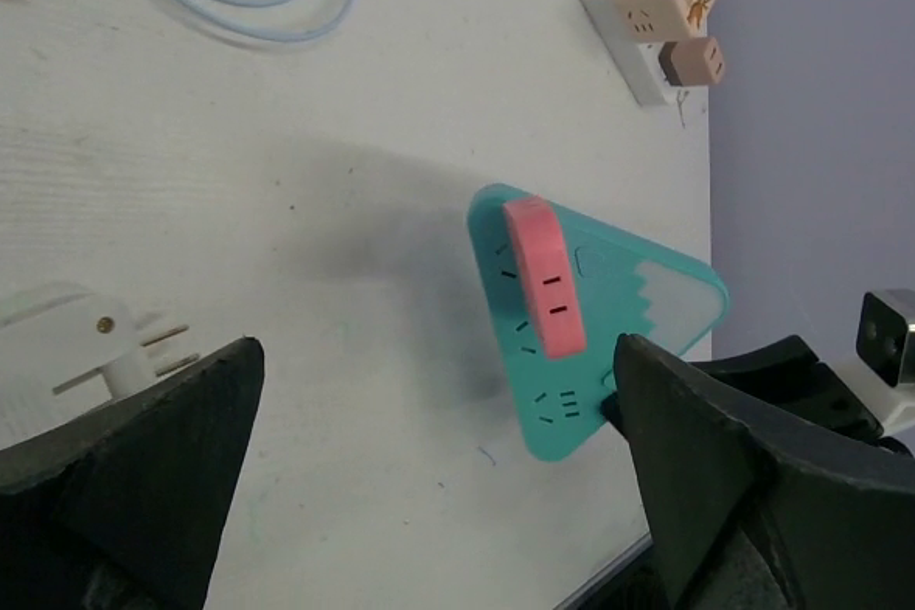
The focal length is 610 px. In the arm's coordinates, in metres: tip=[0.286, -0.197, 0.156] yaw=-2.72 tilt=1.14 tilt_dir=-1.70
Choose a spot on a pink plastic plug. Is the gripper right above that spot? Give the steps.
Pink plastic plug: at (536, 241)
Going straight down, the gripper lands at: (175, 312)
Gap right in the image ≈ 0.082 m
Gap up in the image ≈ 0.029 m
Image right, in the arm's axes = (cos(yaw), sin(yaw)) = (cos(-2.72), sin(-2.72)) = (-0.912, -0.409)
Image up, in the arm's axes = (-sin(yaw), cos(yaw)) = (0.409, -0.912)
Move = gap right * image right + gap up * image up = 0.082 * (-0.912, -0.409) + 0.029 * (0.409, -0.912) = (-0.063, -0.060) m
Goal = tip + move = (0.286, -0.197) + (-0.063, -0.060) = (0.223, -0.257) m
Distance to move = sqrt((-0.063)^2 + (-0.060)^2) = 0.087 m
Lined up (within 0.02 m)? 0.087 >= 0.02, so no
